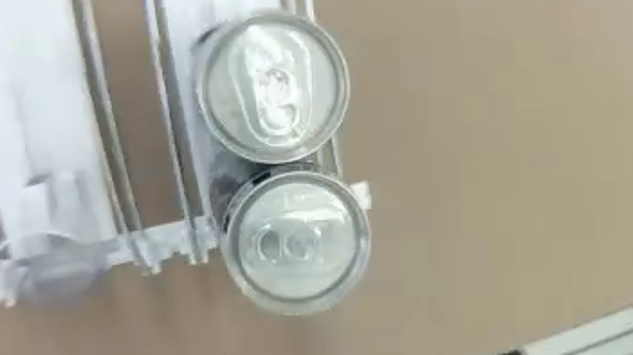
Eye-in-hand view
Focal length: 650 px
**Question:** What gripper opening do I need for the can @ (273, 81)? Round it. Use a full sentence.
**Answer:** To grasp the can @ (273, 81), the gripper must open about 2 in.

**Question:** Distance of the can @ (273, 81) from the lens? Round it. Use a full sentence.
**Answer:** The can @ (273, 81) is at a depth of 9 in.

